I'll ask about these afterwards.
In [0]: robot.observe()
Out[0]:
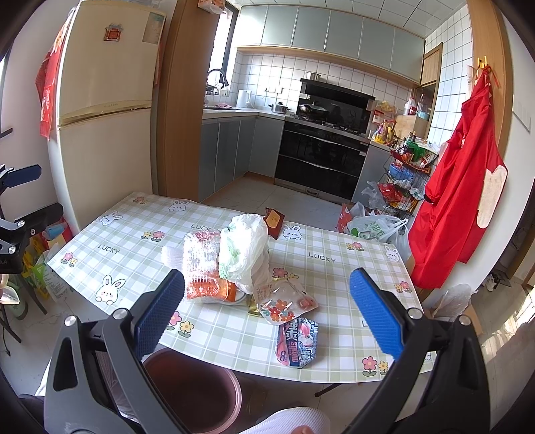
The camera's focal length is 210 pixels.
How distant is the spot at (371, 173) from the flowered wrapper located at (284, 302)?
About 1.893 metres.
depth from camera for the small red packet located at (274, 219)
About 0.770 metres.
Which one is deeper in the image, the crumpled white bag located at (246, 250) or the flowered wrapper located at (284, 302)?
The flowered wrapper.
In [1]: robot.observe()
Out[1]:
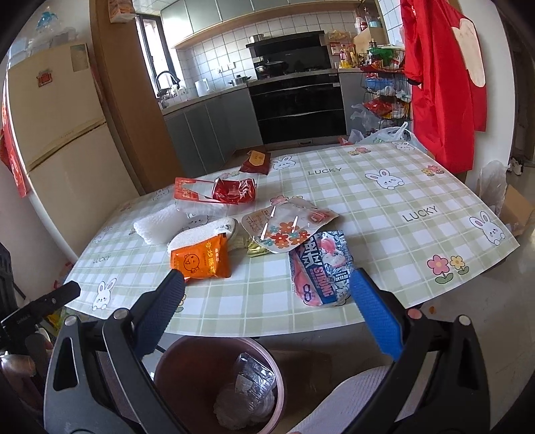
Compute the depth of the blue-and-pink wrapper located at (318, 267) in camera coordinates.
About 0.277 metres.
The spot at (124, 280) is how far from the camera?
About 0.366 metres.
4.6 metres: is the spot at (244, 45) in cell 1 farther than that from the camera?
Nope.
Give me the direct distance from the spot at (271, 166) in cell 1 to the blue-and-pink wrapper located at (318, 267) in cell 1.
About 0.435 metres.
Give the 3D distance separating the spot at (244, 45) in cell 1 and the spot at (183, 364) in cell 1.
About 2.912 metres.
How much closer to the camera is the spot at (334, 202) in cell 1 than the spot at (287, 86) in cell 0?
1.888 metres.
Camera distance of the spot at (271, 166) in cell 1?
About 0.644 metres.
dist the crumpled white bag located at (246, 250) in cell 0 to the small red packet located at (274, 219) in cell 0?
About 0.399 metres.
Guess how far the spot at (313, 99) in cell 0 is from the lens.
About 2.188 metres.
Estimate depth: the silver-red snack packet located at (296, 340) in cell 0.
About 0.376 metres.
